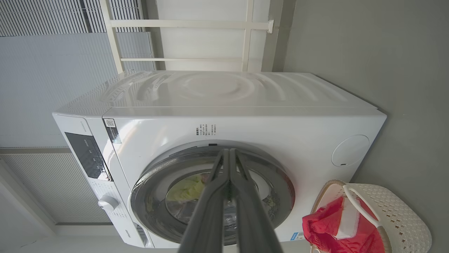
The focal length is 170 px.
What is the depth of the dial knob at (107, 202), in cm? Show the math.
Physical span: about 4.9 cm
Endpoints: (101, 197), (114, 209)
Apparent span = sqrt((114 - 101)^2 + (209 - 197)^2) = 18 px
Distance from the camera = focal length * physical span / apparent span = 170 * 4.9 / 18 = 46.3 cm
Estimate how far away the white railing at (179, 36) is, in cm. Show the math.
Physical span: about 75.8 cm
Endpoints: (107, 36), (250, 36)
Apparent span = 250 - 107 = 143 px
Distance from the camera = focal length * physical span / apparent span = 170 * 75.8 / 143 = 90.1 cm
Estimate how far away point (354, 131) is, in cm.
40.1
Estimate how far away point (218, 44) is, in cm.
105.0
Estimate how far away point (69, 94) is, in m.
1.142
